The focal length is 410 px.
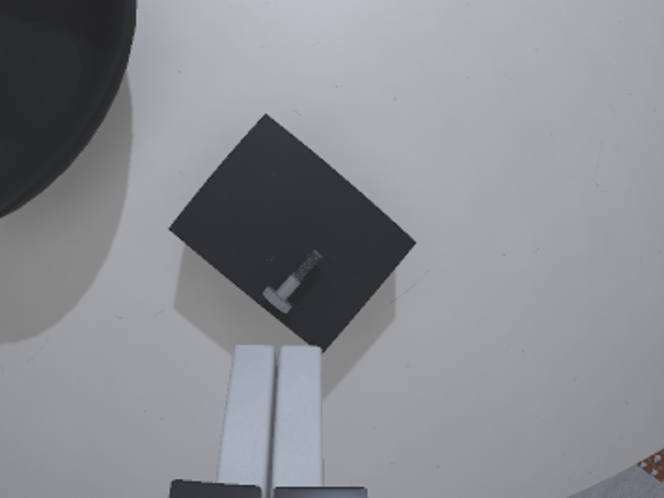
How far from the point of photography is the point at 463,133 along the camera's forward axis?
241 mm

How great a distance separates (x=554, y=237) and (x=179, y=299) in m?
0.243

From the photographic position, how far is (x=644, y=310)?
0.264 meters

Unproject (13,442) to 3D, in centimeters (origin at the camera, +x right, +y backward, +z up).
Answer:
(-23.2, -20.9, -13.4)

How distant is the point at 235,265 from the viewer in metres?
0.187

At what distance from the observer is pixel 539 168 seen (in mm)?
248

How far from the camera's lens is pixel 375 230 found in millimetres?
195

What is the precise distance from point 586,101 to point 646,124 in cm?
7.1

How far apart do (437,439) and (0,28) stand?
16.38 inches

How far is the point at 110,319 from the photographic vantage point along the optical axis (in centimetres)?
21.9

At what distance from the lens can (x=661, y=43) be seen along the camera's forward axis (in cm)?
26.3

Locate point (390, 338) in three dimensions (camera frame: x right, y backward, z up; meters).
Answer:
(0.035, -0.239, -0.053)

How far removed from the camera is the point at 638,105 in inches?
10.20

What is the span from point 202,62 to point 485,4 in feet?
0.636
